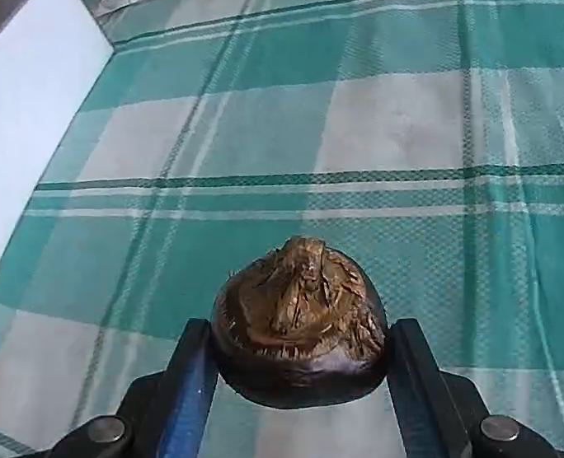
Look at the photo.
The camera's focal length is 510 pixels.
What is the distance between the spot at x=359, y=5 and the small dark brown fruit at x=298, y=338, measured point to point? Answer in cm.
31 cm
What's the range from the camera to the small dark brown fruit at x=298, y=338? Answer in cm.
10 cm
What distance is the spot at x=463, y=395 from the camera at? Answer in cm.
9 cm
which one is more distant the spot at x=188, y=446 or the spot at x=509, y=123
the spot at x=509, y=123
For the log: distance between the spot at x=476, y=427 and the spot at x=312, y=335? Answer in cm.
4 cm
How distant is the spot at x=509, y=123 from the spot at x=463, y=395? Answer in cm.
19 cm
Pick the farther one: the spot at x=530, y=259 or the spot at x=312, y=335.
the spot at x=530, y=259
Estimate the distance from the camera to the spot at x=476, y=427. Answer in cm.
8 cm
